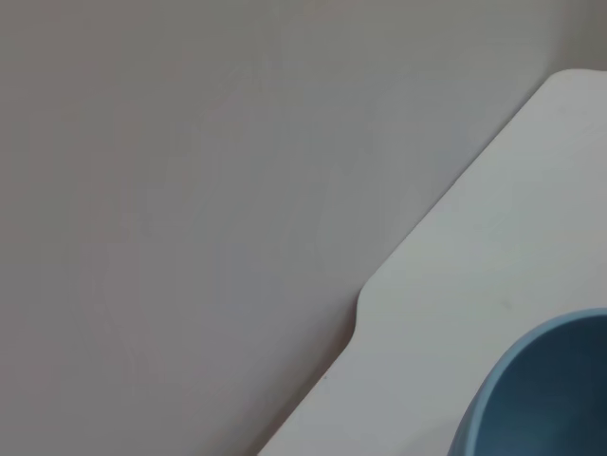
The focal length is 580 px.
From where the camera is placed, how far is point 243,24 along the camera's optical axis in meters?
0.292

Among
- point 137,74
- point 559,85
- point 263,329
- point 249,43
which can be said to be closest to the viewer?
point 137,74

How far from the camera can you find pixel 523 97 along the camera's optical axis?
600mm

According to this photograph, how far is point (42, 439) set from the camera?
0.273 meters

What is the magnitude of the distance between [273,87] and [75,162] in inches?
4.79

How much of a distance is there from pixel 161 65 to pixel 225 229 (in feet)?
0.323

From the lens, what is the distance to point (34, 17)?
0.710 ft

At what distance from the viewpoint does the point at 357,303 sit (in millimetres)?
461

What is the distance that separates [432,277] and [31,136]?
1.039 feet

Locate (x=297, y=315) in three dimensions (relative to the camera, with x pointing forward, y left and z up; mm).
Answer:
(403, 0, -60)

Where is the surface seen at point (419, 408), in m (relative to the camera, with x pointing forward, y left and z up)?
(0.373, -0.078, -0.114)

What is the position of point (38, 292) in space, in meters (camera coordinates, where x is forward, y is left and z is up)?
(0.249, 0.110, -0.026)

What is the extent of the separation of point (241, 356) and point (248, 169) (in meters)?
0.123

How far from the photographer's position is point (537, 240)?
0.459 metres

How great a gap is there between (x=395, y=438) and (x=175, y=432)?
0.439ft

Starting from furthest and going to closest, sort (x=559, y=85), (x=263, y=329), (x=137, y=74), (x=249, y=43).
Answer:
(x=559, y=85) > (x=263, y=329) > (x=249, y=43) > (x=137, y=74)

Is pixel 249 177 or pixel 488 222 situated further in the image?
pixel 488 222

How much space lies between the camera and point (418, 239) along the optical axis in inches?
19.20

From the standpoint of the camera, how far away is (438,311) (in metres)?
0.428

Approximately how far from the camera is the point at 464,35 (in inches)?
18.46

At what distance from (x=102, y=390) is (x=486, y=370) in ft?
0.787

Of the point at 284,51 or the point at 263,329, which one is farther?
the point at 263,329

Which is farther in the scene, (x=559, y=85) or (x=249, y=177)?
(x=559, y=85)
